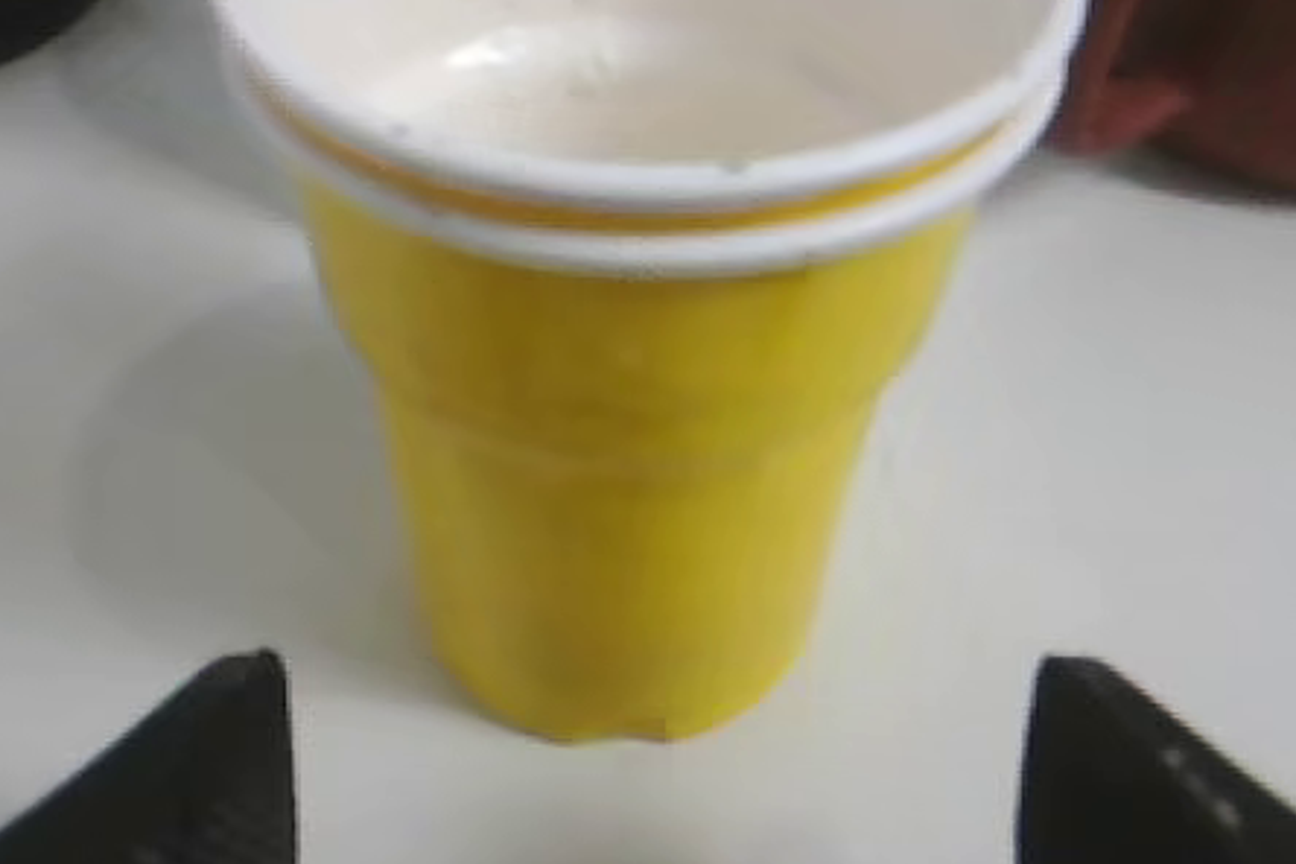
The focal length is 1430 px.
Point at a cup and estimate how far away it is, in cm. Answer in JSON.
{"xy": [640, 74], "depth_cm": 15.3}
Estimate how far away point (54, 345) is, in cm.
20.0
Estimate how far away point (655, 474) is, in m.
0.120
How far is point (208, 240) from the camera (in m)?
0.220
